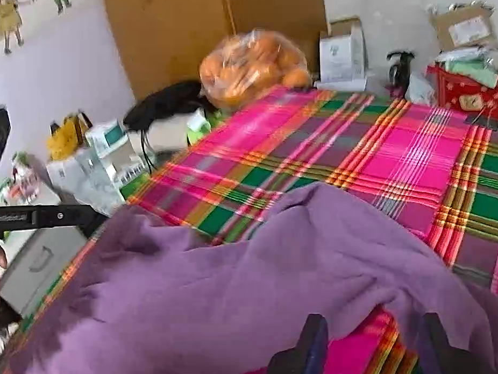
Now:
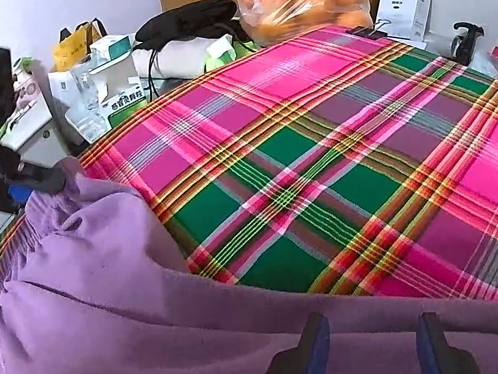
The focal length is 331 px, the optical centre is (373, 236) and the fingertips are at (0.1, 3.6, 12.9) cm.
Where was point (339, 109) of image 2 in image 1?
[286, 148]
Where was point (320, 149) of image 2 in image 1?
[276, 174]
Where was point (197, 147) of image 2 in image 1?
[201, 189]
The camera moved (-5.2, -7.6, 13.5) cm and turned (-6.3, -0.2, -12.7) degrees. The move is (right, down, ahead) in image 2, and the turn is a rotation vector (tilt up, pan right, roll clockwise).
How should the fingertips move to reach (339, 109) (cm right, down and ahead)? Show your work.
Match in image 1: (286, 148)
Lens distortion: too large to triangulate
Depth ≈ 27.2 cm
Right of the camera ≈ -2.9 cm
Down from the camera ≈ -11.0 cm
From the fingertips = (right, down, depth) - fingertips = (-2.9, -11.0, 27.2) - (0.1, 3.6, 12.9) = (-3.0, -14.6, 14.3) cm
If I closed now, would that point be between the fingertips? no
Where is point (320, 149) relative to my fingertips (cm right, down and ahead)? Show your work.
Match in image 1: (276, 174)
Lens distortion: too large to triangulate
Depth ≈ 23.9 cm
Right of the camera ≈ -3.9 cm
Down from the camera ≈ -6.5 cm
From the fingertips = (right, down, depth) - fingertips = (-3.9, -6.5, 23.9) - (0.1, 3.6, 12.9) = (-4.0, -10.1, 11.0) cm
If I closed now, would that point be between the fingertips? no
